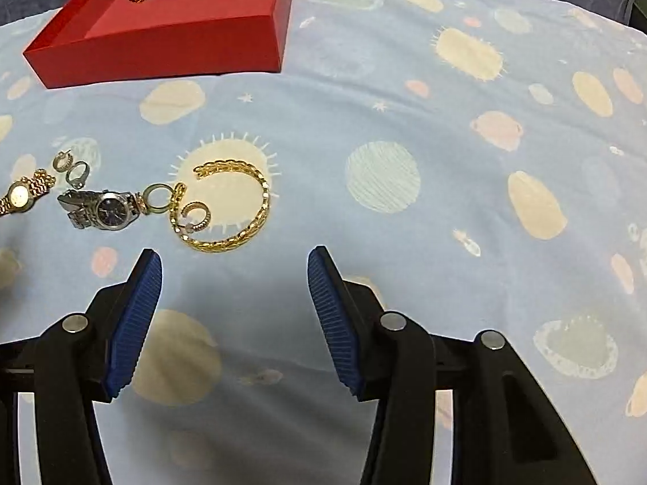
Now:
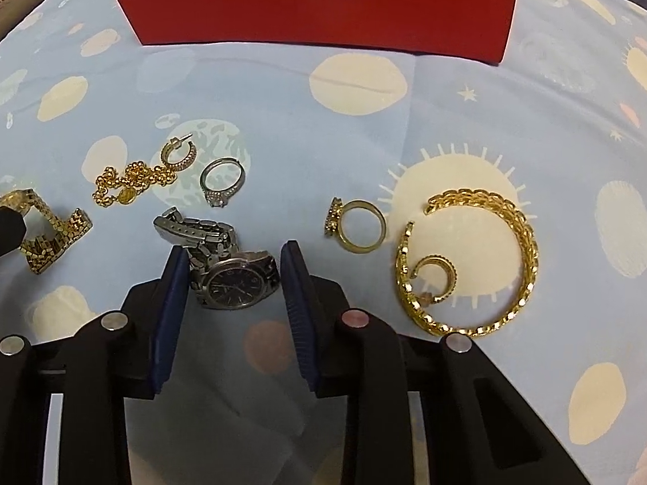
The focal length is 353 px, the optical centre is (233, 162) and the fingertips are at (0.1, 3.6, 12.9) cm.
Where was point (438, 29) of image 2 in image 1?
[233, 55]
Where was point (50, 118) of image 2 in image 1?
out of view
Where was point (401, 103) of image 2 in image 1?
[195, 111]
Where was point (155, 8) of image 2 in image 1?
[52, 65]
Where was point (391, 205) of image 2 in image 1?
[176, 176]
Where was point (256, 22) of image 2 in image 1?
[113, 68]
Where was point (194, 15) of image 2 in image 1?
[75, 67]
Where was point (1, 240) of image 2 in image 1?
out of view
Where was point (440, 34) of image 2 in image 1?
[234, 58]
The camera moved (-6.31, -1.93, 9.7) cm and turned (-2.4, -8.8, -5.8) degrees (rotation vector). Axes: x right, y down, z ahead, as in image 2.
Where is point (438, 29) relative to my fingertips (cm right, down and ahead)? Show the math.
In image 1: (233, 55)
Lens distortion: too large to triangulate
Depth by eye ~ 14.7 cm
Right of the camera ~ 10.4 cm
Down from the camera ~ -6.7 cm
From the fingertips = (right, down, depth) - fingertips = (10.4, -6.7, 14.7) - (0.1, 3.6, 12.9) = (10.3, -10.3, 1.8) cm
Between the fingers? no
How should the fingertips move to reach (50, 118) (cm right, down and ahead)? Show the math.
In image 1: out of view, so can't triangulate
Depth by eye ~ 22.3 cm
Right of the camera ~ -12.8 cm
Down from the camera ~ -3.1 cm
From the fingertips = (right, down, depth) - fingertips = (-12.8, -3.1, 22.3) - (0.1, 3.6, 12.9) = (-12.9, -6.7, 9.4) cm
Between the fingers? no
